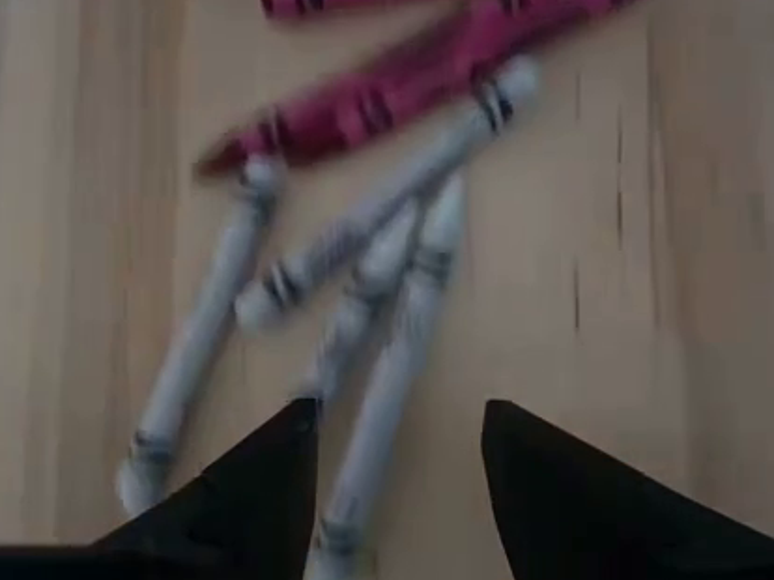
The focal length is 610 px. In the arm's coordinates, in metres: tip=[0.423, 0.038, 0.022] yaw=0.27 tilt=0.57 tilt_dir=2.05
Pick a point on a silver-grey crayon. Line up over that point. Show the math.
Silver-grey crayon: pixel (341, 526)
Going straight down, the gripper lands at: (412, 434)
Gap right in the image ≈ -0.016 m
Gap up in the image ≈ -0.019 m
Image right, in the arm's axes = (cos(yaw), sin(yaw)) = (cos(0.27), sin(0.27)) = (0.964, 0.267)
Image up, in the arm's axes = (-sin(yaw), cos(yaw)) = (-0.267, 0.964)
Move = gap right × image right + gap up × image up = -0.016 × (0.964, 0.267) + (-0.019) × (-0.267, 0.964) = (-0.010, -0.023) m
Target = tip + move = (0.423, 0.038) + (-0.010, -0.023) = (0.413, 0.015) m
Length of the move = √((-0.010)² + (-0.023)²) = 0.025 m
Already lined up (within 0.02 m)? 0.025 ≥ 0.02, so no
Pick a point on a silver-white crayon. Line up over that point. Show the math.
Silver-white crayon: pixel (146, 466)
Going straight down, the gripper lands at: (412, 434)
Gap right in the image ≈ -0.057 m
Gap up in the image ≈ -0.006 m
Image right, in the arm's axes = (cos(yaw), sin(yaw)) = (cos(0.27), sin(0.27)) = (0.964, 0.267)
Image up, in the arm's axes = (-sin(yaw), cos(yaw)) = (-0.267, 0.964)
Move = gap right × image right + gap up × image up = -0.057 × (0.964, 0.267) + (-0.006) × (-0.267, 0.964) = (-0.053, -0.021) m
Target = tip + move = (0.423, 0.038) + (-0.053, -0.021) = (0.370, 0.017) m
Length of the move = √((-0.053)² + (-0.021)²) = 0.057 m
Already lined up (within 0.02 m)? 0.057 ≥ 0.02, so no
